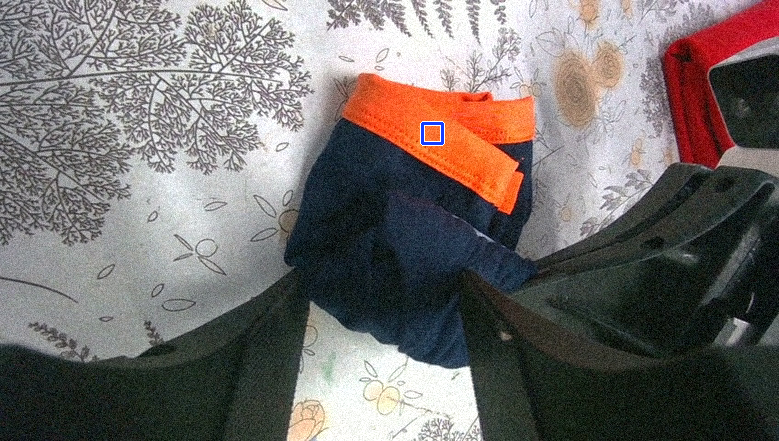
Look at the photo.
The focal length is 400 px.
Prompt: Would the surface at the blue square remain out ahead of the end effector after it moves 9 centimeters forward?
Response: no

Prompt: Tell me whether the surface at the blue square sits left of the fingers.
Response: no

